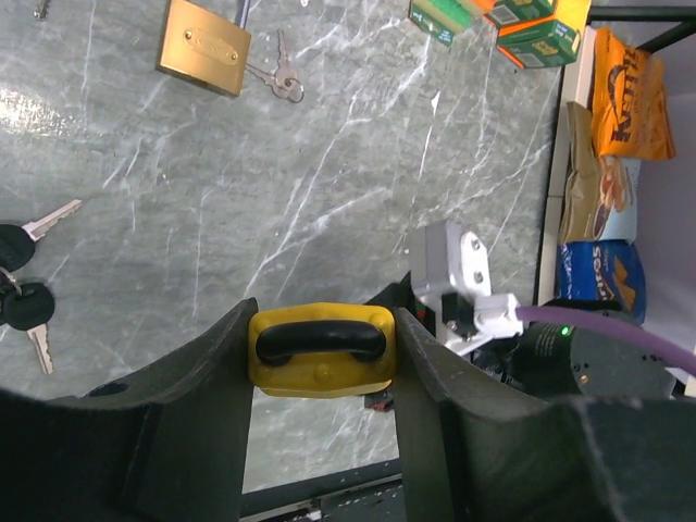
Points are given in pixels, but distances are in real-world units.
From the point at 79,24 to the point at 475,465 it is 313 mm.
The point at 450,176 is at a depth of 491 mm.
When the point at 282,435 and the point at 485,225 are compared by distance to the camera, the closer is the point at 282,435.
